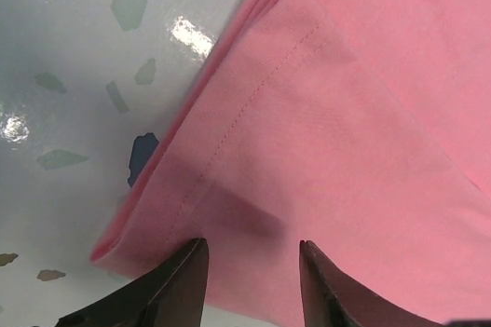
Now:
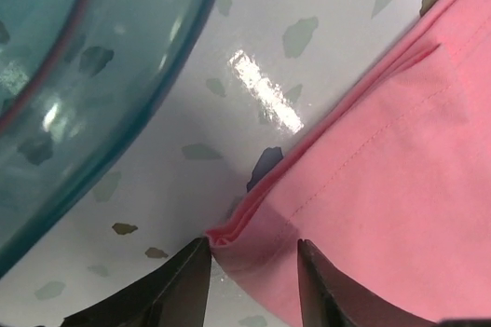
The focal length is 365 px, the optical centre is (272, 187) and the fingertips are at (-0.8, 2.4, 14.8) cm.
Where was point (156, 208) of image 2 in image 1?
[30, 229]
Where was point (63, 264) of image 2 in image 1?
out of view
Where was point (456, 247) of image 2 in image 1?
[380, 190]
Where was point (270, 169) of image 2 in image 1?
[148, 158]
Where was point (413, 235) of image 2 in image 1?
[329, 189]
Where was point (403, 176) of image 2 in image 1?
[300, 132]
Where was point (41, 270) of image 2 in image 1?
out of view
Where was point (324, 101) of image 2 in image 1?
[186, 70]
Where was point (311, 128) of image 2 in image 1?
[180, 104]
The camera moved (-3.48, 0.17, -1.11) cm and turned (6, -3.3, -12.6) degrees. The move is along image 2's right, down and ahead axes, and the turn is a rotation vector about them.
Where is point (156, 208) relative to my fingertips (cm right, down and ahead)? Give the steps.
In image 1: (30, 229)
Lens distortion: small
With the camera's turn undone = (30, 229) rotated by (-6, 3.3, 12.6) degrees = (50, 215)
Disparity in x = 50 - 156 = -106 px
Pixels from centre = 50 - 272 = -222 px
Depth = (focal length * move right - pixels from centre * move ahead) / disparity = (365 * (-3.48) - (-222) * (-1.11)) / (-106) = (-1270.2 - 246.42) / (-106) = -1516.62 / (-106) = 14.3 cm
Right of the camera = (x - centre x) * depth / focal length = (156 - 272) * 14.3 / 365 = -4.5 cm
Down from the camera = (y - centre y) * depth / focal length = (208 - 187) * 14.3 / 365 = 0.8 cm
Offset = (right, down, depth) - fingertips = (-4.5, 0.8, 14.3) - (-0.8, 2.4, 14.8) = (-3.7, -1.6, -0.5) cm
Would closing now pinch that exact spot? maybe
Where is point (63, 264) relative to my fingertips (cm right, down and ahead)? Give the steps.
In image 1: out of view, so can't triangulate
Estimated depth ~ 13.8 cm
Right of the camera = (x - centre x) * depth / focal length = (63 - 272) * 13.8 / 365 = -7.9 cm
Down from the camera = (y - centre y) * depth / focal length = (264 - 187) * 13.8 / 365 = 2.9 cm
Offset = (right, down, depth) - fingertips = (-7.9, 2.9, 13.8) - (-0.8, 2.4, 14.8) = (-7.1, 0.5, -1.0) cm
Would closing now pinch that exact spot? no
